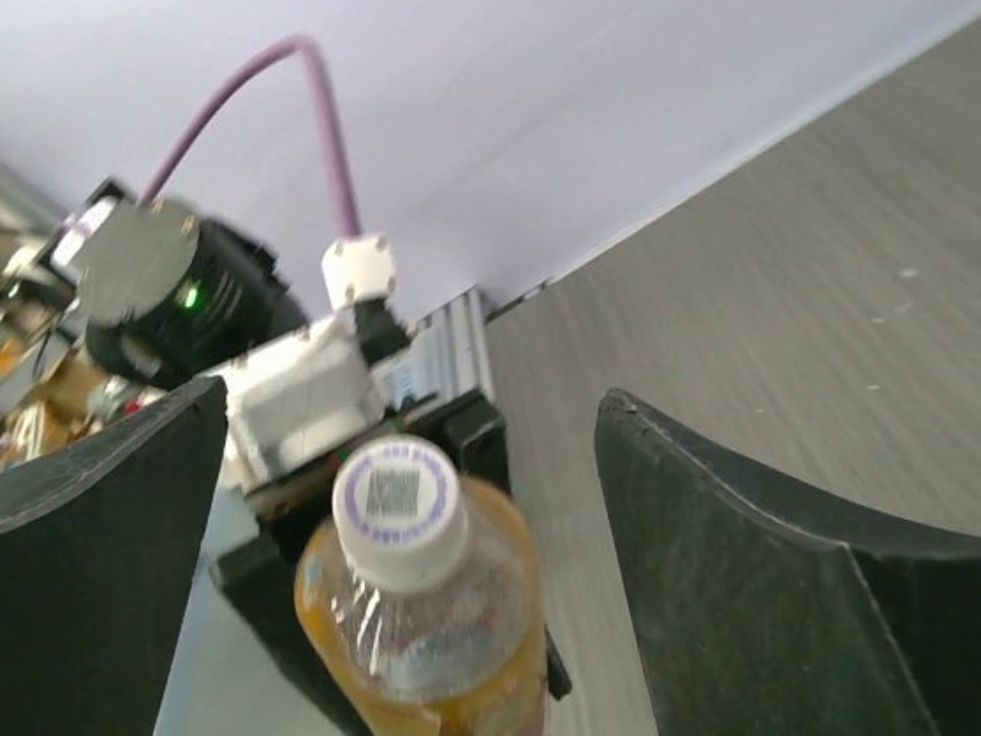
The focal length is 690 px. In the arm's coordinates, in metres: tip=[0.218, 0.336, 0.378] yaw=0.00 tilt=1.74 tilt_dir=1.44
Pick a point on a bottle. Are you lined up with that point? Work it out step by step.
Bottle: pixel (420, 599)
Spot straight below the gripper: (456, 442)
Offset right in the image ≈ -0.023 m
Offset up in the image ≈ -0.023 m
Image right, in the arm's axes = (cos(yaw), sin(yaw)) = (cos(0.00), sin(0.00)) = (1.000, 0.000)
Image up, in the arm's axes = (-sin(yaw), cos(yaw)) = (0.000, 1.000)
Move = offset right × image right + offset up × image up = -0.023 × (1.000, 0.000) + (-0.023) × (0.000, 1.000) = (-0.023, -0.023) m
Target = tip + move = (0.218, 0.336) + (-0.023, -0.023) = (0.195, 0.313) m
Distance to move = √((-0.023)² + (-0.023)²) = 0.033 m
Lined up (within 0.02 m)? 0.033 ≥ 0.02, so no
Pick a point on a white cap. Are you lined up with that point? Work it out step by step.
White cap: pixel (400, 511)
Spot straight below the gripper: (456, 442)
Offset right in the image ≈ -0.013 m
Offset up in the image ≈ -0.015 m
Image right, in the arm's axes = (cos(yaw), sin(yaw)) = (cos(0.00), sin(0.00)) = (1.000, 0.000)
Image up, in the arm's axes = (-sin(yaw), cos(yaw)) = (0.000, 1.000)
Move = offset right × image right + offset up × image up = -0.013 × (1.000, 0.000) + (-0.015) × (0.000, 1.000) = (-0.013, -0.015) m
Target = tip + move = (0.218, 0.336) + (-0.013, -0.015) = (0.205, 0.321) m
Distance to move = √((-0.013)² + (-0.015)²) = 0.01985 m
Lined up (within 0.02 m)? 0.01985 < 0.02, so yes
